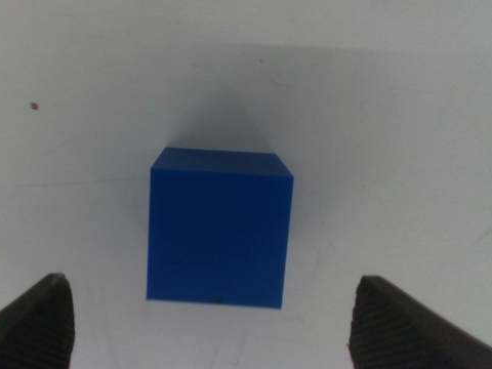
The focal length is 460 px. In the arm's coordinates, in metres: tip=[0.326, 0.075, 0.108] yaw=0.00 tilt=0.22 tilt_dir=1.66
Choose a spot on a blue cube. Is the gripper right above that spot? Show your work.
Blue cube: at (220, 200)
Going straight down, the gripper lands at: (206, 261)
Gap right in the image: about 0.005 m
Gap up in the image: about 0.022 m
Image right, in the arm's axes = (cos(yaw), sin(yaw)) = (cos(0.00), sin(0.00)) = (1.000, 0.000)
Image up, in the arm's axes = (-sin(yaw), cos(yaw)) = (0.000, 1.000)
Move = gap right * image right + gap up * image up = 0.005 * (1.000, 0.000) + 0.022 * (0.000, 1.000) = (0.005, 0.022) m
Goal = tip + move = (0.326, 0.075) + (0.005, 0.022) = (0.331, 0.097) m
Length of the move = sqrt(0.005^2 + 0.022^2) = 0.023 m
Lined up (within 0.02 m)? 0.023 >= 0.02, so no
